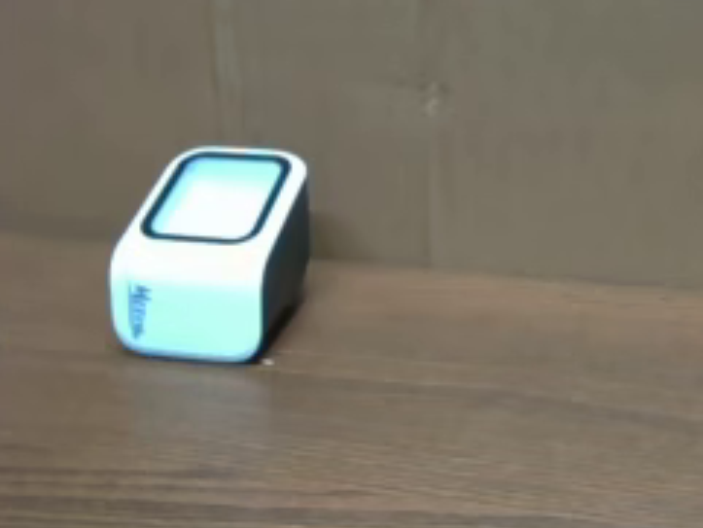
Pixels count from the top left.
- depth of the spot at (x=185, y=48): 66.0 centimeters
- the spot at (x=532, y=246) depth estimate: 63.1 centimeters
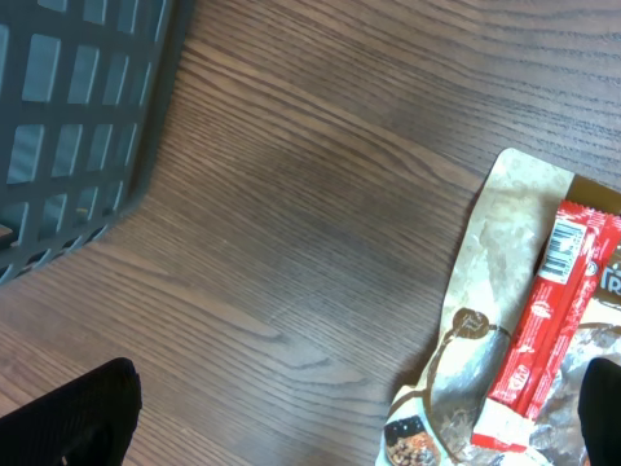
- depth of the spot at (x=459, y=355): 26.6 centimeters
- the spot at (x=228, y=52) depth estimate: 27.7 centimeters
